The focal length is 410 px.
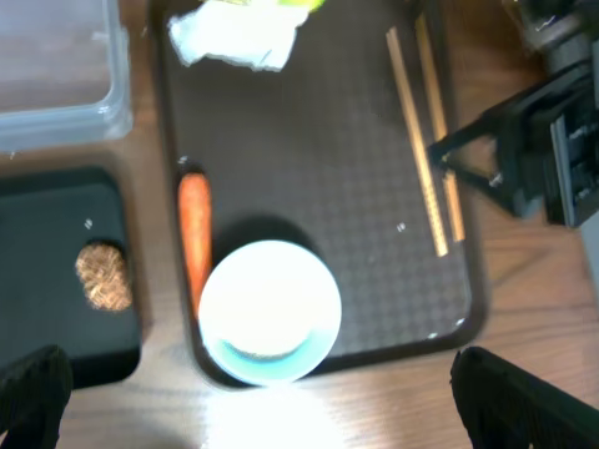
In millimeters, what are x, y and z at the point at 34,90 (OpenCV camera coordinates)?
(-253, -128, 364)

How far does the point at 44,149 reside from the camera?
0.362 meters

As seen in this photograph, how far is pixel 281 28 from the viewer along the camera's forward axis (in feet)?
1.313

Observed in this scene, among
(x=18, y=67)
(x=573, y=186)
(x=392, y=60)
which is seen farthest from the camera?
(x=392, y=60)

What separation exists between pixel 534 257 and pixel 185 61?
0.417 metres

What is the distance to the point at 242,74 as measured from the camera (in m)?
0.403

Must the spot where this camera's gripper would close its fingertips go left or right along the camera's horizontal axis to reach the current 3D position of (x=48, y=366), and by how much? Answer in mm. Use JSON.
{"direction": "left", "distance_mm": 44}

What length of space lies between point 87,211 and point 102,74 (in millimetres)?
135

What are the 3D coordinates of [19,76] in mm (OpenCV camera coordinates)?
(-267, -141, 362)

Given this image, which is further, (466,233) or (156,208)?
(466,233)

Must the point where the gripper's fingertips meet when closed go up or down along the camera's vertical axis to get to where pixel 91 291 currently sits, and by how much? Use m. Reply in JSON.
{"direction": "down", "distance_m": 0.025}

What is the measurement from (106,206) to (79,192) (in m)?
0.029

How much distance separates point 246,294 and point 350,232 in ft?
0.396

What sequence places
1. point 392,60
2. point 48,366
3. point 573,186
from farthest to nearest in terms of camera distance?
point 392,60 → point 573,186 → point 48,366

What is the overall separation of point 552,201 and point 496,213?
232 millimetres

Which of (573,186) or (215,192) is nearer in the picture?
(573,186)

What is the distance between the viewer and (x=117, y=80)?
296 mm

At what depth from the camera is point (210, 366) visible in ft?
1.222

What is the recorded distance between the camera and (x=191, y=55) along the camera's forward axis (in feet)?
1.272

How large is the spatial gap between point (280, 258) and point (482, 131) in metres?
0.192

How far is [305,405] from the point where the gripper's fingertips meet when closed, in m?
0.327

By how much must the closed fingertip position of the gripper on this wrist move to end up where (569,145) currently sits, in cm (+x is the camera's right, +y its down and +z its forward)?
(14.6, -7.4, 12.2)

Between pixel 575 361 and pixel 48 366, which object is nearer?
pixel 48 366

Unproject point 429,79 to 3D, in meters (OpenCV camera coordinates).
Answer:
(0.137, -0.154, 0.441)

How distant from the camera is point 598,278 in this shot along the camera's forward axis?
45.4 centimetres

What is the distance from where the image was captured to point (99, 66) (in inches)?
14.83

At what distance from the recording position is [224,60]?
0.400m
